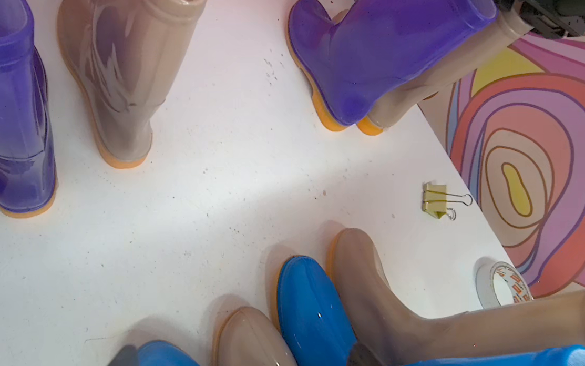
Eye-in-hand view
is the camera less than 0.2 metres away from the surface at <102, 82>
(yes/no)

No

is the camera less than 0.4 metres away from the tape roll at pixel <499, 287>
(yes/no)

No

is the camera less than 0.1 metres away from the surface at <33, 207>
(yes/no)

No

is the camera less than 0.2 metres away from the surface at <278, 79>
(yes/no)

No

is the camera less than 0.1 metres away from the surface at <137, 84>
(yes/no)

No

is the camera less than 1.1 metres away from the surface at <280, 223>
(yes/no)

Yes

